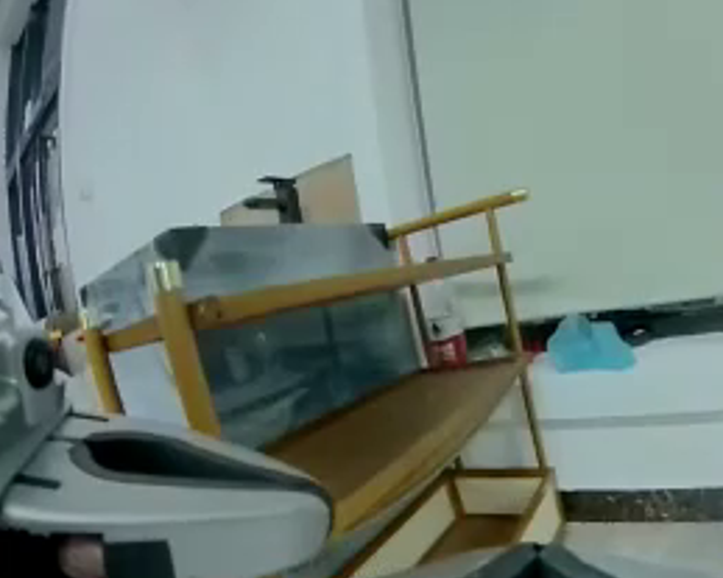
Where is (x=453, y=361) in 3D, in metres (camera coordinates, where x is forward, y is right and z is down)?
(1.015, 0.219, 0.178)

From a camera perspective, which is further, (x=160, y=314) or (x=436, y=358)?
(x=436, y=358)

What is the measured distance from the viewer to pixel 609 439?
30.19 inches

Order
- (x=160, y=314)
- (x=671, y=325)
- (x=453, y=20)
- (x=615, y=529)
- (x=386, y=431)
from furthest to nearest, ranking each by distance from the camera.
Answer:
(x=453, y=20) → (x=671, y=325) → (x=615, y=529) → (x=386, y=431) → (x=160, y=314)

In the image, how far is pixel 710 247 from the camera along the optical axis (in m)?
0.722

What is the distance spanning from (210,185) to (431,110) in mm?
832

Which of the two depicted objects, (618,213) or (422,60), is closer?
(618,213)

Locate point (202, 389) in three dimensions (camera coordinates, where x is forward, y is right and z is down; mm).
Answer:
(364, -135, 80)

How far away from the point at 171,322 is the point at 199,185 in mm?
1394

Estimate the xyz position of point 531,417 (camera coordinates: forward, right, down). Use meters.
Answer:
(0.845, 0.362, 0.286)

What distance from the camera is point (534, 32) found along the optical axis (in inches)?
37.15

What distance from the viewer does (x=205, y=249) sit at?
0.692 m

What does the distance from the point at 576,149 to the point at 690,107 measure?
294mm

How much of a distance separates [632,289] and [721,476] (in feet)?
1.618

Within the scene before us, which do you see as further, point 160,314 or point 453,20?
point 453,20

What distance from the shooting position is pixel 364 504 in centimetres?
40.8

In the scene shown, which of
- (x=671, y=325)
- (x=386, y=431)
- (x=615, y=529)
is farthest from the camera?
(x=671, y=325)

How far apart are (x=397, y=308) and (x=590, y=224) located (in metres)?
0.510

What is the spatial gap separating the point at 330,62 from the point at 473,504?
1.234 meters

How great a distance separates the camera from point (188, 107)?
163.8 cm

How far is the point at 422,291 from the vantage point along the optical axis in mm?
1054

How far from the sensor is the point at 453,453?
55.6 centimetres

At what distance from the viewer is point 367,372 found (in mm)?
906
